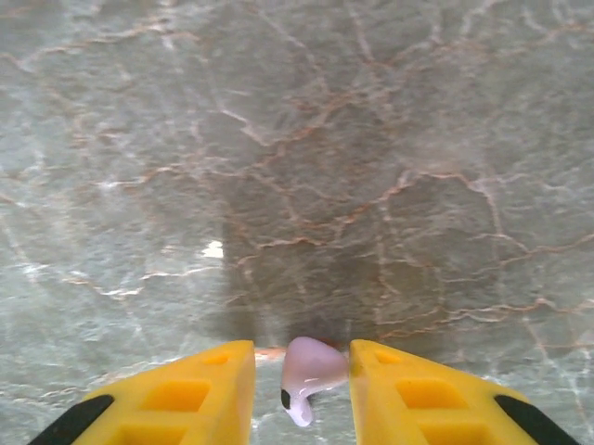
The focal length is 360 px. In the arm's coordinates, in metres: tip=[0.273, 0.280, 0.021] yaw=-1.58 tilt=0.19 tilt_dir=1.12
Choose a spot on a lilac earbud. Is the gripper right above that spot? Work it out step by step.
Lilac earbud: pixel (314, 368)
Spot straight below the gripper: (302, 355)
Offset right in the image ≈ 0.003 m
Offset up in the image ≈ -0.002 m
Image right, in the arm's axes = (cos(yaw), sin(yaw)) = (cos(-1.58), sin(-1.58)) = (-0.009, -1.000)
Image up, in the arm's axes = (-sin(yaw), cos(yaw)) = (1.000, -0.009)
Move = offset right * image right + offset up * image up = 0.003 * (-0.009, -1.000) + (-0.002) * (1.000, -0.009) = (-0.002, -0.003) m
New position = tip + move = (0.273, 0.280) + (-0.002, -0.003) = (0.271, 0.277) m
Length of the move = sqrt((-0.002)^2 + (-0.003)^2) = 0.004 m
Lined up (within 0.02 m)? 0.004 < 0.02, so yes
